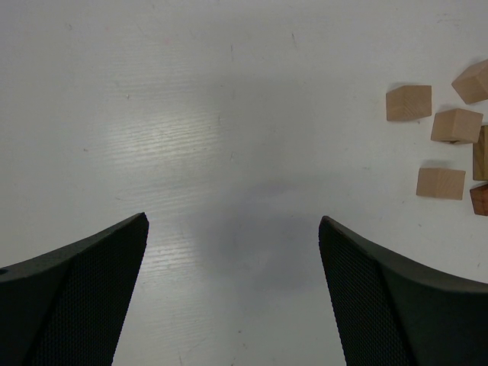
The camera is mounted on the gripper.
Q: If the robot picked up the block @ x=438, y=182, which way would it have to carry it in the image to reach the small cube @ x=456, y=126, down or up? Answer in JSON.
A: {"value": "up"}
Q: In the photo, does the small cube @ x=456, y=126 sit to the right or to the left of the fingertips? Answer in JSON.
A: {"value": "right"}
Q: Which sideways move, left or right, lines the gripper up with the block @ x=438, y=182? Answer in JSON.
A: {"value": "right"}
